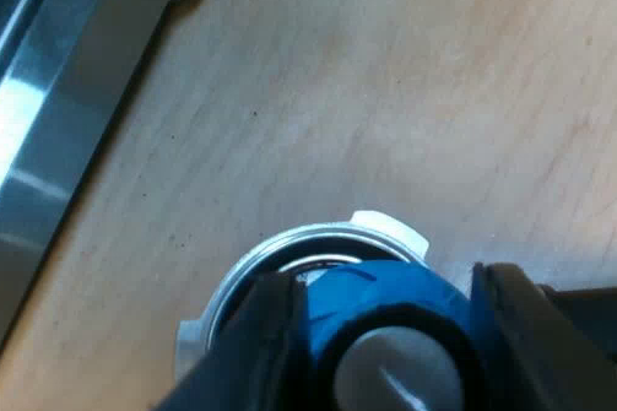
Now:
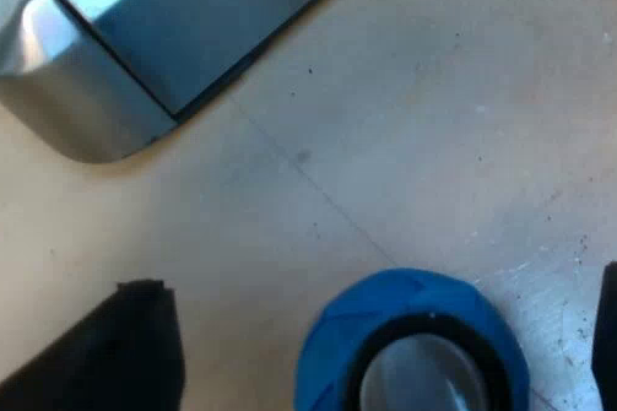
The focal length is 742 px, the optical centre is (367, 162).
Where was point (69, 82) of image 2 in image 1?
out of view
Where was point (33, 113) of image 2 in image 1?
out of view
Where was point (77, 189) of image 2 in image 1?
out of view
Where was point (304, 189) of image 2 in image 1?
out of view
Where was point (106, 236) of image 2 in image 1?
out of view
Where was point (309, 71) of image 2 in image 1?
out of view
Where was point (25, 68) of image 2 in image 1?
out of view
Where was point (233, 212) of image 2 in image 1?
out of view
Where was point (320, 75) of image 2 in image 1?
out of view
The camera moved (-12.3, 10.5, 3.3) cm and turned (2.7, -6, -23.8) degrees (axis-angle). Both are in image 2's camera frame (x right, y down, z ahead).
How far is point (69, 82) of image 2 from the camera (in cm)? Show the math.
Same point in image 1: out of view, so can't triangulate
Depth by eye ≈ 14.4 cm
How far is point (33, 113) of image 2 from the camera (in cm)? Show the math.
Same point in image 1: out of view, so can't triangulate
Depth by eye ≈ 15.0 cm
